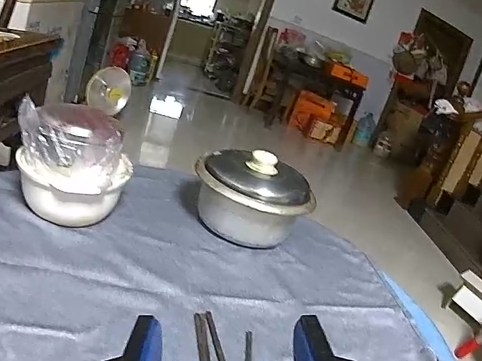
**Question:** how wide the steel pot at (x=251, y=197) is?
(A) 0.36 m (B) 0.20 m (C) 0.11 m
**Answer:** B

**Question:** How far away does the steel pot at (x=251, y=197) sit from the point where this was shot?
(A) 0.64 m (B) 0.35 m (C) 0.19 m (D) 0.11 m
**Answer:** A

